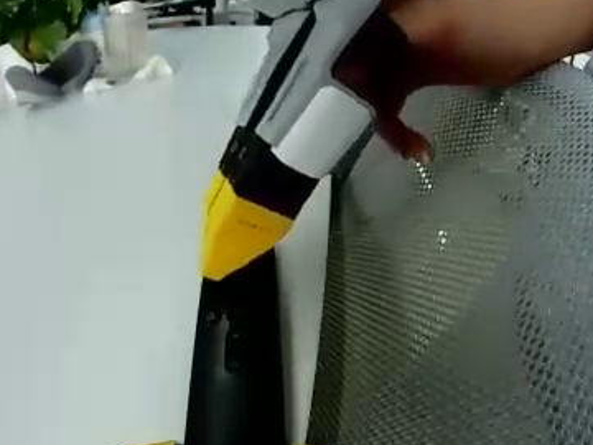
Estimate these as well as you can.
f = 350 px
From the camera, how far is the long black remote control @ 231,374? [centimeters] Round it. 12 centimeters
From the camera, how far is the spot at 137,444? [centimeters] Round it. 11 centimeters
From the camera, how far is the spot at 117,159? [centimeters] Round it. 28 centimeters
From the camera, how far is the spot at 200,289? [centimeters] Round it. 17 centimeters
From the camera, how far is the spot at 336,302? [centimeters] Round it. 19 centimeters
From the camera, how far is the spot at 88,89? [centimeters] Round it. 46 centimeters
